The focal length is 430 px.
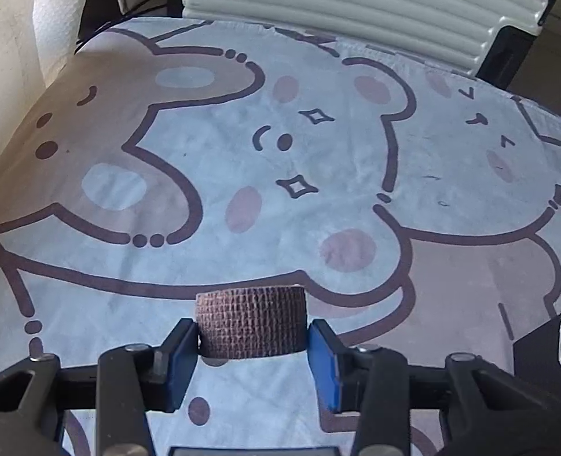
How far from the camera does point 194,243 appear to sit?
1.133ft

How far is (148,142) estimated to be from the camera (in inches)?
15.80

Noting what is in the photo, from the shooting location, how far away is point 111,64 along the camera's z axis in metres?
0.47

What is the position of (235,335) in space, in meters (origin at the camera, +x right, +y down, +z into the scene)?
(-0.015, 0.036, 0.142)

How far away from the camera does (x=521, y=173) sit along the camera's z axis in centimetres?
45.8

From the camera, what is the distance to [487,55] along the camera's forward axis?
20.41 inches

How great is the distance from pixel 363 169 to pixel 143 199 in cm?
20.9

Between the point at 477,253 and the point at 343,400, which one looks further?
the point at 477,253

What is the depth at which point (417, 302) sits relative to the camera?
0.34 m

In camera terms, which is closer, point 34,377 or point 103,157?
point 34,377

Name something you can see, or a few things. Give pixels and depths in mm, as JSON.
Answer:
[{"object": "brown bandage roll", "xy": [252, 320], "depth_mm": 143}]

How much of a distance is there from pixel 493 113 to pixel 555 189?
131mm

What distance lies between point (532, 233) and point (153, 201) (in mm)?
385

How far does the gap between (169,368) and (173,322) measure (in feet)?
0.70

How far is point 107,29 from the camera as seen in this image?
511mm

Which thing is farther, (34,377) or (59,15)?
(59,15)

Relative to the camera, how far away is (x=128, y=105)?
42.8 centimetres

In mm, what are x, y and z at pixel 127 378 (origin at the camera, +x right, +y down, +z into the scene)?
(-33, 33, 85)
